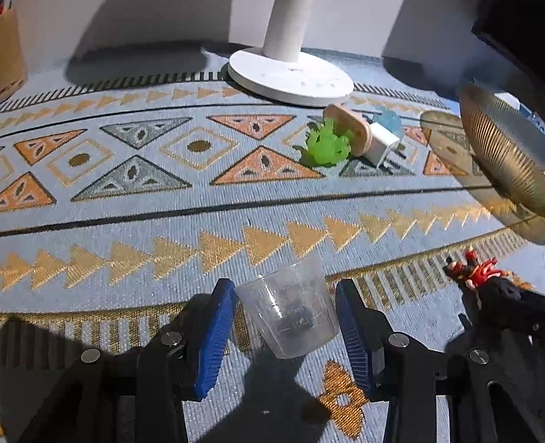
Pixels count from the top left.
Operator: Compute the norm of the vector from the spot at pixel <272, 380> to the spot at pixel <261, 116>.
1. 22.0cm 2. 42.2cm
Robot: 1
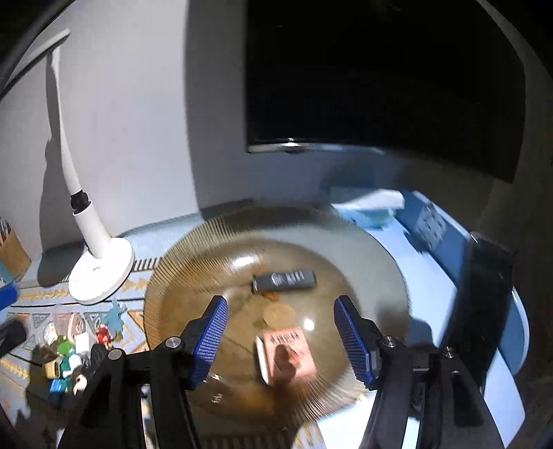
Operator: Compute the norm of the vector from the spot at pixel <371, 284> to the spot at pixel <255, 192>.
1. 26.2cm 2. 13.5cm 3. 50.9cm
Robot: 1
